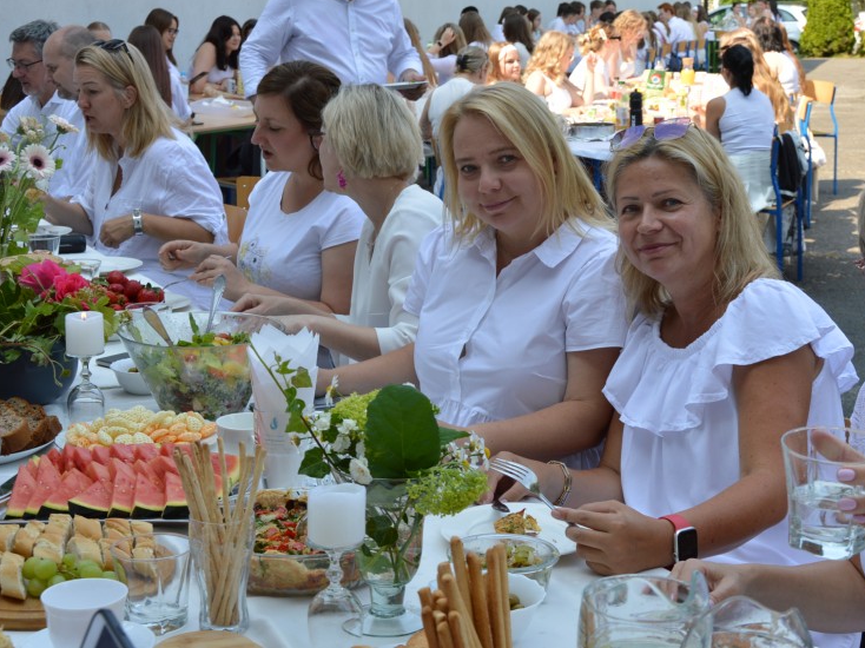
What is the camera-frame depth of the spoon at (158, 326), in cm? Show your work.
Opposite edges: (144, 306), (171, 346)
Physical span parallel to the image plane ≈ 11.1 cm
Span in the image = √((171 - 144)² + (346 - 306)²) = 48 px
Focal length ≈ 1180 px
Distance = focal length × physical span / span in the image = 1180 × 11.1 / 48 = 272.9 cm
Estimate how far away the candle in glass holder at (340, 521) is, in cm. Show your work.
Opposite edges: (336, 484), (336, 550)
Physical span parallel to the image plane ≈ 8.7 cm
Span in the image = 550 - 484 = 66 px
Distance = focal length × physical span / span in the image = 1180 × 8.7 / 66 = 155.5 cm
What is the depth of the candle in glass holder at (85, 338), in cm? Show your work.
Opposite edges: (85, 311), (85, 359)
Physical span parallel to the image plane ≈ 11.0 cm
Span in the image = 359 - 311 = 48 px
Distance = focal length × physical span / span in the image = 1180 × 11.0 / 48 = 270.4 cm
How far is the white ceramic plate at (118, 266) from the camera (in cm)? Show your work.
Opposite edges: (100, 263), (141, 266)
Physical span parallel to the image plane ≈ 14.6 cm
Span in the image = √((141 - 100)² + (266 - 263)²) = 41 px
Distance = focal length × physical span / span in the image = 1180 × 14.6 / 41 = 420.2 cm
